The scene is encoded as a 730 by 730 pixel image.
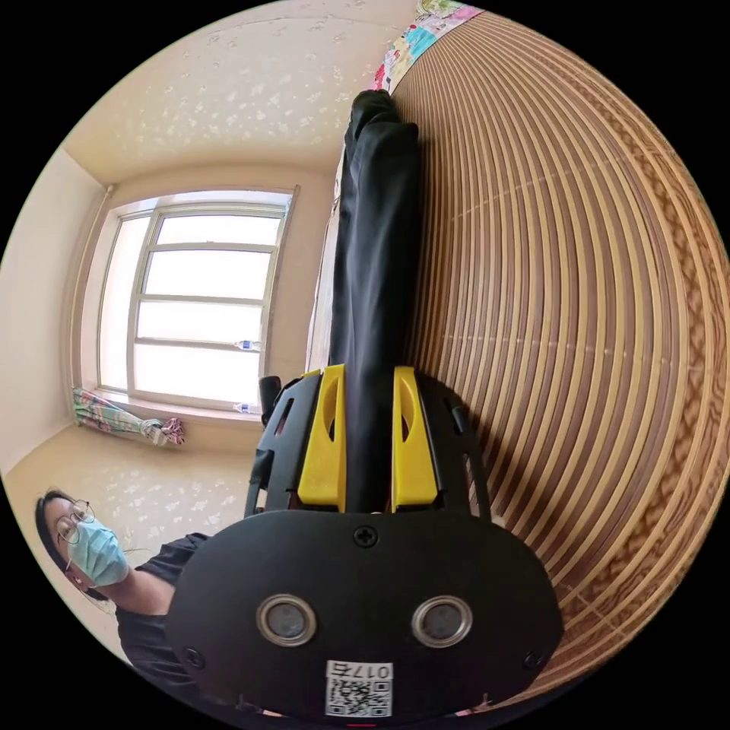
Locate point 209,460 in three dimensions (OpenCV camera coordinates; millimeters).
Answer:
(-1259, 718, 1420)

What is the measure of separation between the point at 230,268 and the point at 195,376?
100.2 cm

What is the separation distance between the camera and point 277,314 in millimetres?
1564

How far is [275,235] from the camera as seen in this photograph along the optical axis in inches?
62.68

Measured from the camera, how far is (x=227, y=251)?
58.44 inches

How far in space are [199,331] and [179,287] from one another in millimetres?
477

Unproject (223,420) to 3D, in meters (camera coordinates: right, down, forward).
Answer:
(-1.155, 0.390, 1.554)

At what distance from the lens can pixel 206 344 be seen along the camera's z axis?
1.561 metres

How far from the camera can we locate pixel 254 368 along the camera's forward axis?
171.6 cm

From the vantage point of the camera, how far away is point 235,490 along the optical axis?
1230mm

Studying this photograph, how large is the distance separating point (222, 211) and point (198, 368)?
1.460 metres

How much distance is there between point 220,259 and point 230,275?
0.623ft

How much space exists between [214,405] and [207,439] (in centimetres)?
30.6

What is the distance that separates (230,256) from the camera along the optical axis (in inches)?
59.15

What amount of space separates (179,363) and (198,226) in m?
1.277

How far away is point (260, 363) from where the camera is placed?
5.328 feet

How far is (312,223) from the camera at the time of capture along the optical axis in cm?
144.9

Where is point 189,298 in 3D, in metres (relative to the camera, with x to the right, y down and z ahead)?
(-1.502, -0.652, 1.444)
